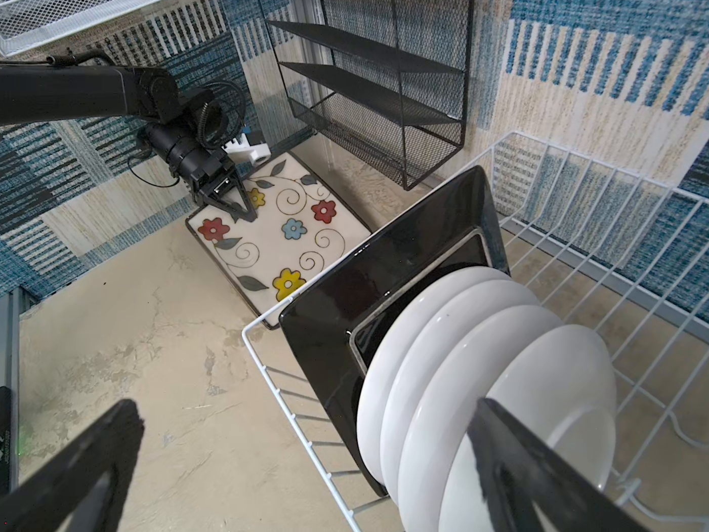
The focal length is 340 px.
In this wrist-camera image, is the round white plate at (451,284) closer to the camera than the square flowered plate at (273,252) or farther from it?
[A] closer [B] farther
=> [A] closer
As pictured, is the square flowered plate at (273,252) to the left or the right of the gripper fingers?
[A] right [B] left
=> [B] left
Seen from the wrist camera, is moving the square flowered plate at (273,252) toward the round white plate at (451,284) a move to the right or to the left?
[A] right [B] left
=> [A] right
